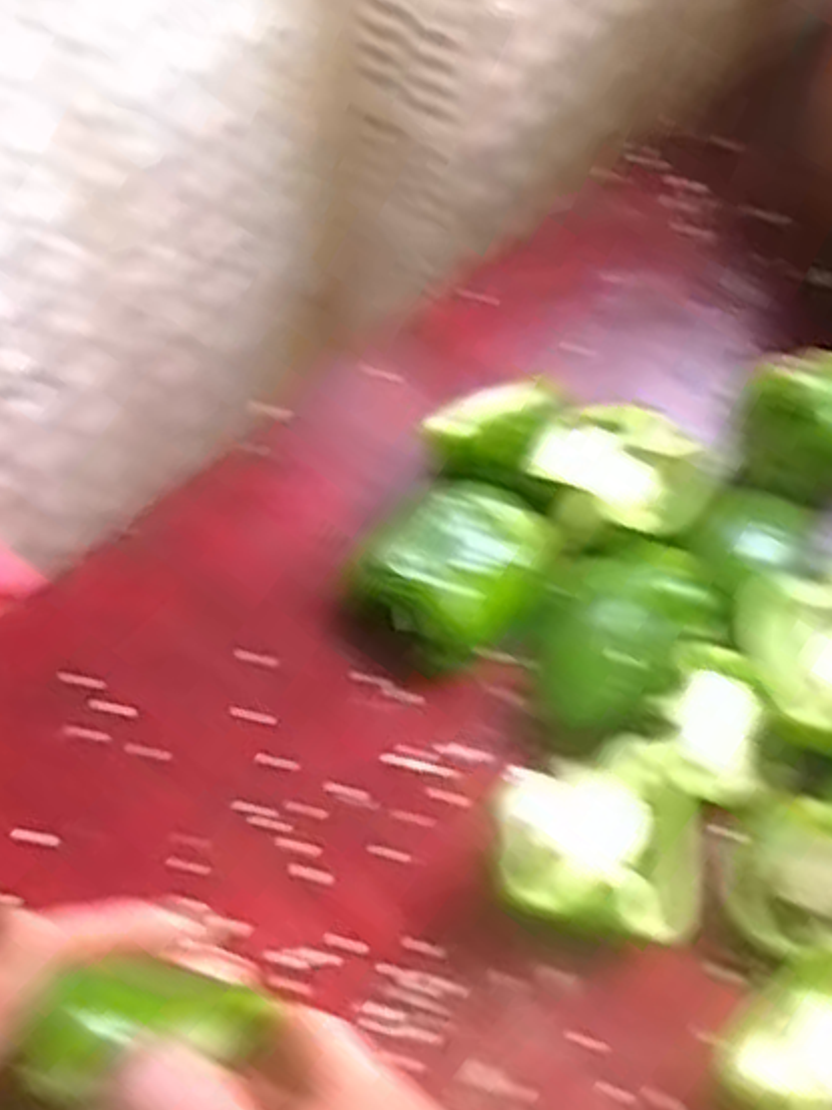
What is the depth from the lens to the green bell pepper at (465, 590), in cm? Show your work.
Opposite edges: (515, 496), (392, 647)
Actual size across the line of sight ≈ 9.2 cm
Size in the image = sqrt((515 - 392)^2 + (647 - 496)^2) = 195 px
Focal length ≈ 1370 px
Depth = focal length * actual size / size in the image = 1370 * 9.2 / 195 = 64.6 cm
